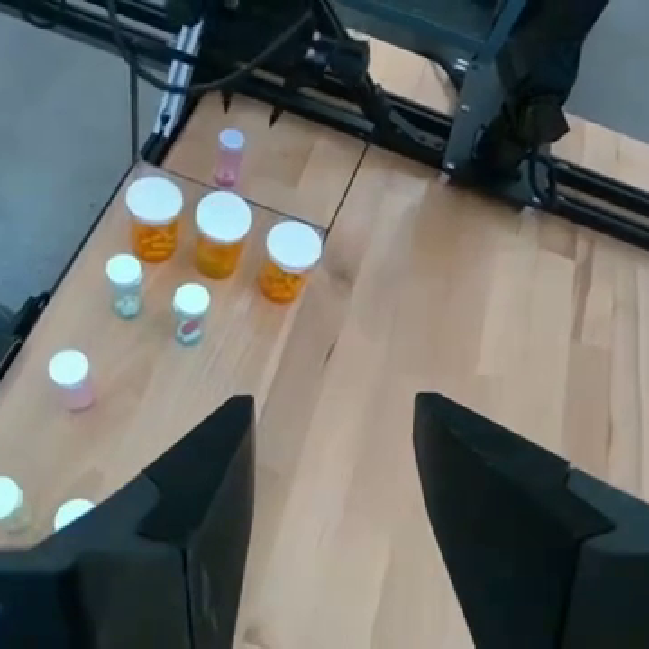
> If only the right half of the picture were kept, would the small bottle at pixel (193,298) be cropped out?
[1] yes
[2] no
1
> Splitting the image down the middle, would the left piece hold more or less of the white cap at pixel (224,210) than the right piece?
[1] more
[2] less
1
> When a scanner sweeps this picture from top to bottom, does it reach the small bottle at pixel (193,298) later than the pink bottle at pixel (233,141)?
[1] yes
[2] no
1
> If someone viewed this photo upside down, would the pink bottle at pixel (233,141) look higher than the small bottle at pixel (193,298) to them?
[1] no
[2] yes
1
